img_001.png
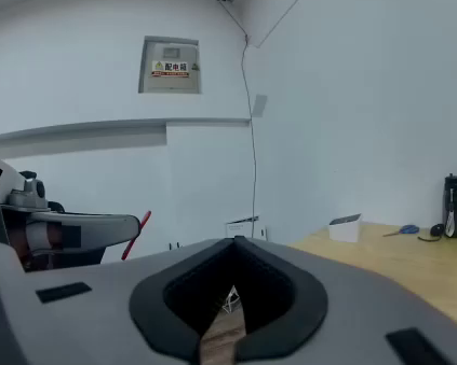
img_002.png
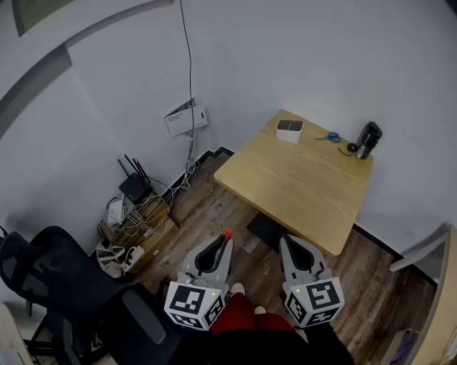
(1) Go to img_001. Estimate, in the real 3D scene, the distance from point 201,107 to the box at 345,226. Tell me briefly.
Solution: The direct distance between point 201,107 and the box at 345,226 works out to 1.089 metres.
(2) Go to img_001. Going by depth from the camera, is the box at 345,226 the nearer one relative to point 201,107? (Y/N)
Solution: Y
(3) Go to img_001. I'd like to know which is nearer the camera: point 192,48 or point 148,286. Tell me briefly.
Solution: Of point 192,48 and point 148,286, the one in front from the camera's view is point 148,286.
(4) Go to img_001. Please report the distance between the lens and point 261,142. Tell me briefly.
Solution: Relative to the camera, point 261,142 sits at a depth of 1.257 metres.
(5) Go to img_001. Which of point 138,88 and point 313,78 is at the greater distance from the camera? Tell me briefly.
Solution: When point 138,88 and point 313,78 are compared by camera distance, the farther is point 138,88.
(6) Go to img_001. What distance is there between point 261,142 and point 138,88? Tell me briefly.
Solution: The straight-line distance between point 261,142 and point 138,88 is 1.004 metres.
